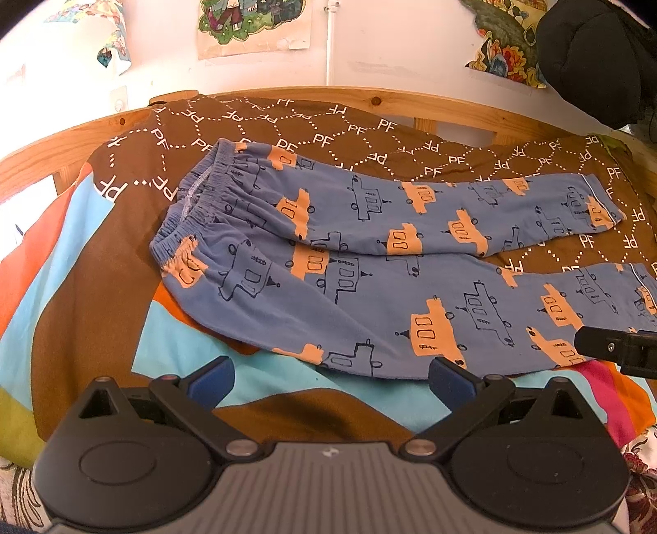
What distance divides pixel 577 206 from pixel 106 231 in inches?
23.92

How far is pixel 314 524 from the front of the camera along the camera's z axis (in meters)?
0.038

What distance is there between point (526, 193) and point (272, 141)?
41.4 cm

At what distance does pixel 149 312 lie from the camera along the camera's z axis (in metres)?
0.189

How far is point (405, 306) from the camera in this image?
285 mm

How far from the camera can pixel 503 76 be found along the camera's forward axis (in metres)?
0.501

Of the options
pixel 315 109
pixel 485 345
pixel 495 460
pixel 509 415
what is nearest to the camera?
pixel 495 460

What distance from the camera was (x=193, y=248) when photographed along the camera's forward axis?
249 millimetres

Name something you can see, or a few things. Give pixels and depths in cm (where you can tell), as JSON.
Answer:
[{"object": "brown blanket", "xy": [288, 127], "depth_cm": 46.0}, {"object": "dark garment", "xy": [596, 58]}]

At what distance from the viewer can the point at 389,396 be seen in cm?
19.7

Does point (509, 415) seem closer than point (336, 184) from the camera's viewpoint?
Yes

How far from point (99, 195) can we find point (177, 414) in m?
0.247

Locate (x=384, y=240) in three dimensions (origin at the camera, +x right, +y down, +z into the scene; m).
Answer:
(0.060, -0.049, 0.339)

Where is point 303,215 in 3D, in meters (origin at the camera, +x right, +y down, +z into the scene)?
(-0.034, -0.081, 0.354)

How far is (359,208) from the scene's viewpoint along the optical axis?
0.393 metres

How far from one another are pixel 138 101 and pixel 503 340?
2.846 feet

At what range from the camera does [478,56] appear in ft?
1.584

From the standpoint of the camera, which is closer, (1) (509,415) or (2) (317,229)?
(1) (509,415)
